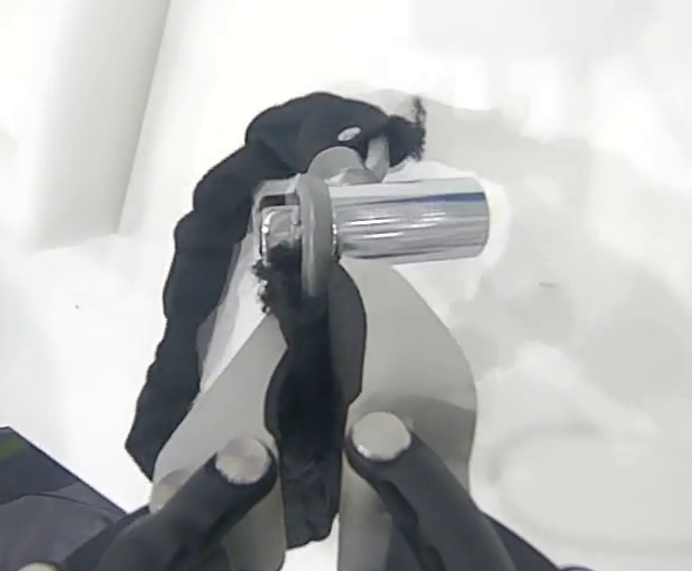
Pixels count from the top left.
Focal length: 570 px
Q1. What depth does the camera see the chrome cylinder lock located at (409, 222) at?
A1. 5.3in

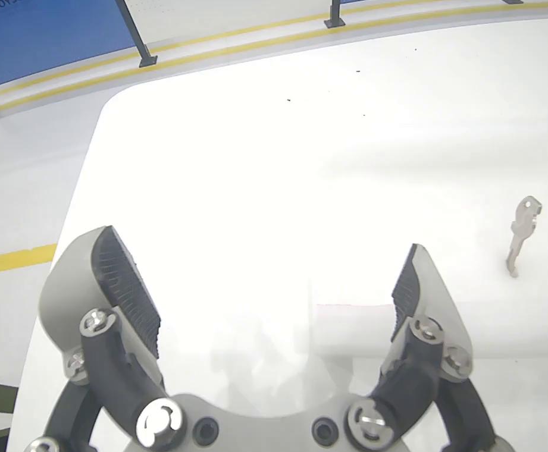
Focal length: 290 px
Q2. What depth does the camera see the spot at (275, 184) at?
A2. 10.0in

